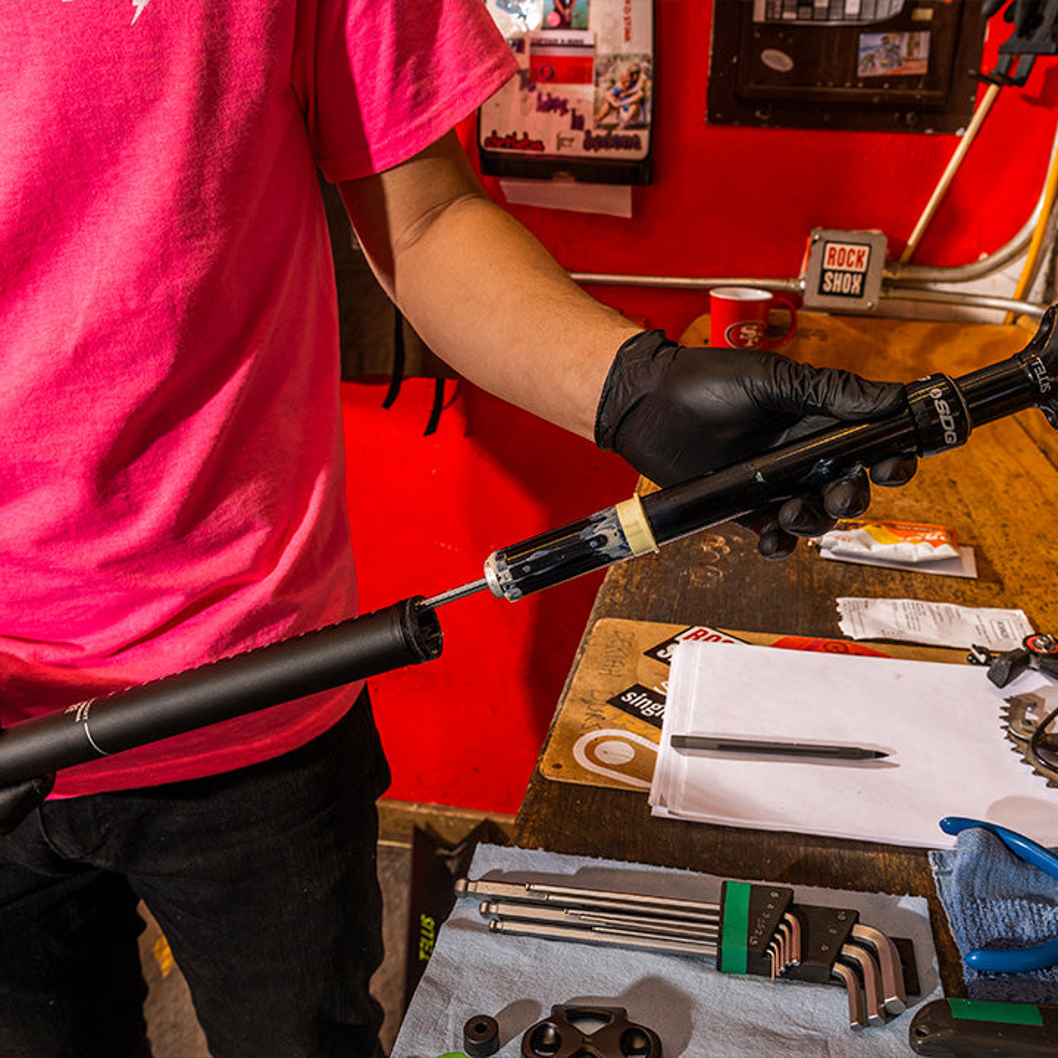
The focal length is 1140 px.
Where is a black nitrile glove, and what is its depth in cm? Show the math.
Pixel: (739, 422)
Edges: (603, 387), (914, 470)
Span in the image = √((914 - 603)² + (470 - 387)²) = 322 px
Actual span ≈ 16.5 cm
Depth = focal length · actual span / span in the image = 1140 · 16.5 / 322 = 58.4 cm
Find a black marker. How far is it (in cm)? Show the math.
Pixel: (773, 747)
Edges: (669, 741), (885, 756)
Span in the image = √((885 - 669)² + (756 - 741)²) = 217 px
Actual span ≈ 12.8 cm
Depth = focal length · actual span / span in the image = 1140 · 12.8 / 217 = 67.2 cm
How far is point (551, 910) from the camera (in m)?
0.55
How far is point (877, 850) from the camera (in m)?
0.61
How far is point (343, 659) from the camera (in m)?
0.53
